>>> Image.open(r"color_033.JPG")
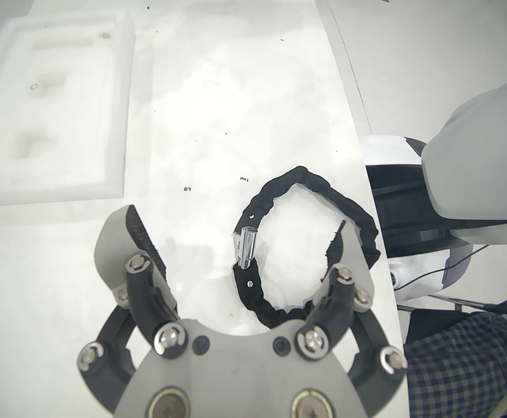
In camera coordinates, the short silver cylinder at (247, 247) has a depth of 21.9 centimeters.
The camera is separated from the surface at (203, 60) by 31.5 centimeters.
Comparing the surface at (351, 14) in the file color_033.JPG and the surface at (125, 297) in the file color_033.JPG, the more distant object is the surface at (351, 14) in the file color_033.JPG.
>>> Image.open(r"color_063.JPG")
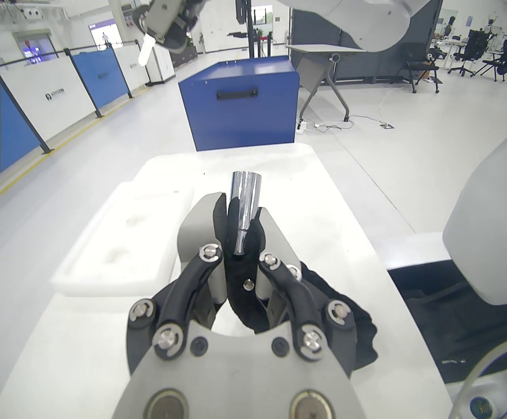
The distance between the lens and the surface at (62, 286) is 30.6 centimeters.
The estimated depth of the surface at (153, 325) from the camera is 6.6 centimeters.
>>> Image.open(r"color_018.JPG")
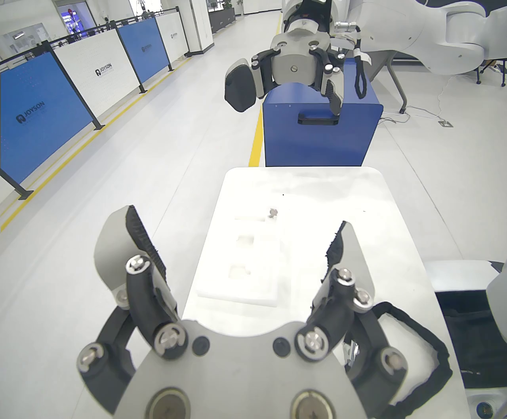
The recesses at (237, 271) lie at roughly 48.7 centimeters from the camera.
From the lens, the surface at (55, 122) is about 225.9 centimeters away.
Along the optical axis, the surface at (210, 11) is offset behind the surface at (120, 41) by 212.7 centimeters.
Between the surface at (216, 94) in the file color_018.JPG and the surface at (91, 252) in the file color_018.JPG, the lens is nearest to the surface at (91, 252) in the file color_018.JPG.
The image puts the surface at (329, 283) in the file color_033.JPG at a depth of 8.4 centimeters.
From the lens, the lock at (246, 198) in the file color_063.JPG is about 12.2 centimeters away.
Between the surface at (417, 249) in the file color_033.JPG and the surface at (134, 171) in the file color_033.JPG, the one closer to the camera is the surface at (134, 171) in the file color_033.JPG.
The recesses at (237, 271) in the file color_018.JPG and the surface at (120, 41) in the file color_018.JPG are 450.5 centimeters apart.
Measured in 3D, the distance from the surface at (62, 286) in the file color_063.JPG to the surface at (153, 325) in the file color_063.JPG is 37.7 centimeters.
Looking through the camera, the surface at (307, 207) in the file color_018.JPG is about 63.2 centimeters away.
